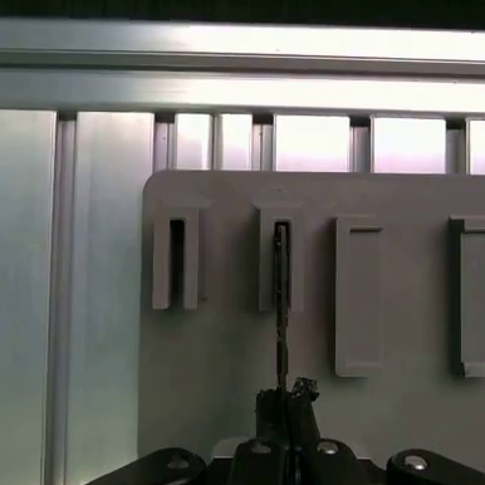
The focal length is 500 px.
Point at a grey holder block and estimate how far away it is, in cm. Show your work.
Location: (480, 239)
Edge pixels: (478, 218), (482, 376)
Apparent size = √((482 - 478)² + (376 - 218)²) = 158 px
Physical size ≈ 5.8 cm
Depth = focal length · physical size / apparent size = 500 · 5.8 / 158 = 18.4 cm
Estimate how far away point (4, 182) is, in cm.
19.7
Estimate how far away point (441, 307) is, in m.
0.193
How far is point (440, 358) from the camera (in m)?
0.192
